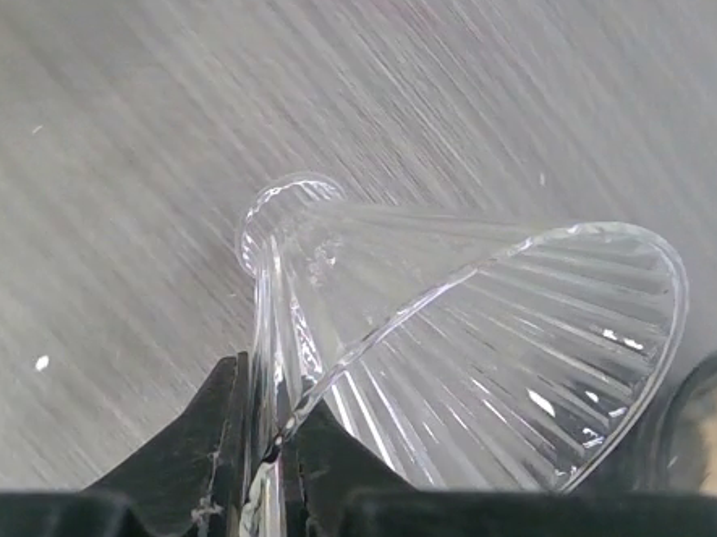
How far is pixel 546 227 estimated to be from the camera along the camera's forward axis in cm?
37.0

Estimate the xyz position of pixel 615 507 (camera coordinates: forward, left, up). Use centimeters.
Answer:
(3.5, -1.2, -1.2)

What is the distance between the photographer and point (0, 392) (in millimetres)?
259

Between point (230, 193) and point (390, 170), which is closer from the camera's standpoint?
point (230, 193)

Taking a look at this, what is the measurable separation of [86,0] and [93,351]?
15.1 centimetres

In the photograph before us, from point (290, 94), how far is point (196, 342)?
0.12 metres

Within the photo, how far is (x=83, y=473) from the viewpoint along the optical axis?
268 mm

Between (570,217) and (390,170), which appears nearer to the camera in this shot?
(390,170)

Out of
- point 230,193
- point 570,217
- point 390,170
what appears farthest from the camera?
point 570,217

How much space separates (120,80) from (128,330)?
109 millimetres

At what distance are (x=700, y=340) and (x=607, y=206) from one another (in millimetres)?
94

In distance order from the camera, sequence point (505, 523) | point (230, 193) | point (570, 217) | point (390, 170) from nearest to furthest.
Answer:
point (505, 523)
point (230, 193)
point (390, 170)
point (570, 217)

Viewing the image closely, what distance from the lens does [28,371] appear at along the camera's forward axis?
265mm

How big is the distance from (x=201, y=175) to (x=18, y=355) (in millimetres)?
108

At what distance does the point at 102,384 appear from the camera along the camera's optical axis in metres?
0.28

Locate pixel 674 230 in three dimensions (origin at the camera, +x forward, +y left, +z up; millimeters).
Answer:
(414, -174, 21)

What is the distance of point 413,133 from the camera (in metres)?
0.35

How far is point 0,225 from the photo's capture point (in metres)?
0.27

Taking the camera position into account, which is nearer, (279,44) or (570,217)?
(279,44)

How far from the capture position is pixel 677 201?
16.46 inches

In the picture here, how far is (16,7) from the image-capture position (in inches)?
11.09

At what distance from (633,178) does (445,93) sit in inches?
4.80

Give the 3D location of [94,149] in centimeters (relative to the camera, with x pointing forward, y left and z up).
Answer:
(28.7, 11.2, 5.0)
